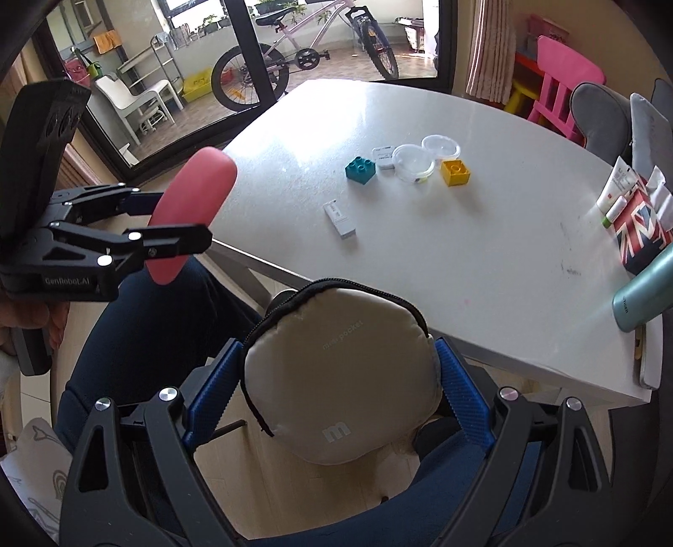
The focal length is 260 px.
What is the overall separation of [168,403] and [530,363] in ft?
0.983

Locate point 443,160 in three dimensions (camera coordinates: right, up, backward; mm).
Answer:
(155, 162, -327)

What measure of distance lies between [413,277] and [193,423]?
24.9cm

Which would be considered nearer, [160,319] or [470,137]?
[160,319]

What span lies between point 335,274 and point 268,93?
53.06 inches

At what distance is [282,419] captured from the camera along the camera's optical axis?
3.84 inches

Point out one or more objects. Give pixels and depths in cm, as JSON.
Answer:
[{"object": "pouch", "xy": [341, 383], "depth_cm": 10.0}]

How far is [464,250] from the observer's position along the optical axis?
0.277m

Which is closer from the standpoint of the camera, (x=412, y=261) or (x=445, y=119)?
(x=412, y=261)

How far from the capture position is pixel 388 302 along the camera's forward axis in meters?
0.105

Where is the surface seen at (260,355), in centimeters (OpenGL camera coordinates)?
(-3.2, -3.5, -10.2)

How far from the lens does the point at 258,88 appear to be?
109.1 centimetres

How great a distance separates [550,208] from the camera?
0.285 m

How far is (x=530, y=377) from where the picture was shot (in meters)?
0.216

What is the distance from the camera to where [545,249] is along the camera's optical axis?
0.258 meters

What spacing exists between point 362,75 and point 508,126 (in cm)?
162.7

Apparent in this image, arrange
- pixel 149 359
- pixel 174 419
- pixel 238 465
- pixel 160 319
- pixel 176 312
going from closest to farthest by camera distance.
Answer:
pixel 174 419 → pixel 149 359 → pixel 160 319 → pixel 176 312 → pixel 238 465

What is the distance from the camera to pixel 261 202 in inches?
14.22
